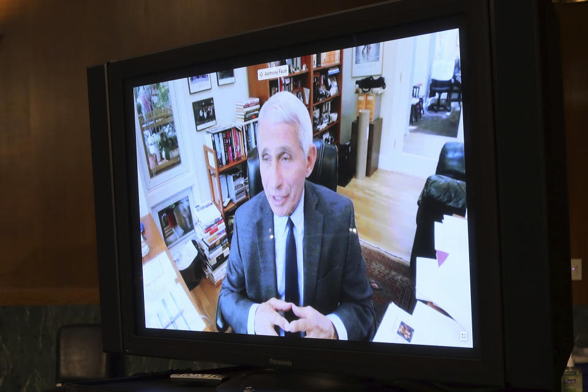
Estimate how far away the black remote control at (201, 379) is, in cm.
180.5
